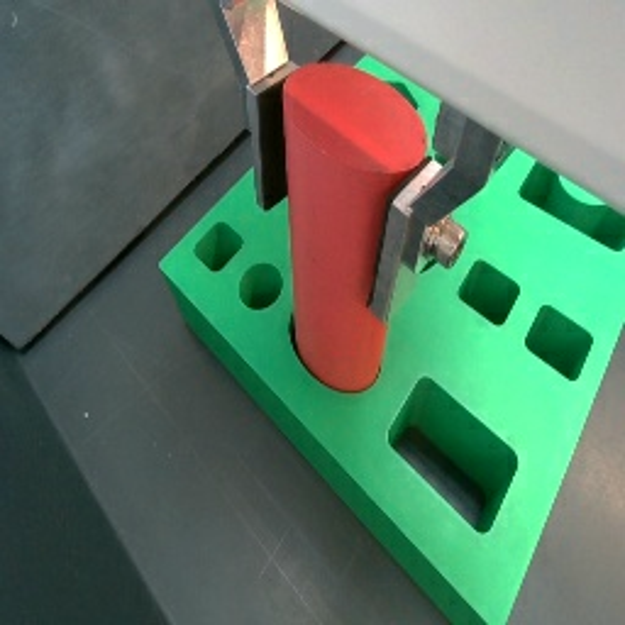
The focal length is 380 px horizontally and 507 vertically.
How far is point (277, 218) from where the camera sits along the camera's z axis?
0.26 m

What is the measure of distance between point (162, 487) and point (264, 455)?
6.5cm

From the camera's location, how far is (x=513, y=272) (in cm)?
21.8

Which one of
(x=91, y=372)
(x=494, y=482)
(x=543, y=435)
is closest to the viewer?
(x=543, y=435)

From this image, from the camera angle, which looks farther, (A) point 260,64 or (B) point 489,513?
(B) point 489,513

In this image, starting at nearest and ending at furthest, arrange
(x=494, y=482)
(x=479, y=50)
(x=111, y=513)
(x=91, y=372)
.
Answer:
(x=479, y=50) < (x=494, y=482) < (x=111, y=513) < (x=91, y=372)

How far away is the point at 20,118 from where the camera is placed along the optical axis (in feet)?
0.92

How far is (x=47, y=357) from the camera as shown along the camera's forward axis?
0.937 feet

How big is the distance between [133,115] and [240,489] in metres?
0.25

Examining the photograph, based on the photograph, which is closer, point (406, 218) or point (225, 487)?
point (406, 218)

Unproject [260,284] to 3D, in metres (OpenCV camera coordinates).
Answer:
(-0.029, -0.015, 0.247)

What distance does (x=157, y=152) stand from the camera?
33.4cm

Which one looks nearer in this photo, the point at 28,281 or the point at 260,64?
the point at 260,64

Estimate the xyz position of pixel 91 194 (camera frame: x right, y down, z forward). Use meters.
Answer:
(-0.173, -0.074, 0.307)

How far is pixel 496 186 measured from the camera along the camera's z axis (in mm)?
247

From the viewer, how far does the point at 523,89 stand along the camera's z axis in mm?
63

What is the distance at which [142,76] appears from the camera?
1.061 ft

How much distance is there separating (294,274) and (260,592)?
0.13 meters

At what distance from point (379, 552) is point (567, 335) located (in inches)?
5.37

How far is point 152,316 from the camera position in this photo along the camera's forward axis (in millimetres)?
293

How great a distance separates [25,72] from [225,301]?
0.693ft

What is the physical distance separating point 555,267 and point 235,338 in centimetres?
18.5

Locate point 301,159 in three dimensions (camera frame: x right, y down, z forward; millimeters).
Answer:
(-1, -38, 124)
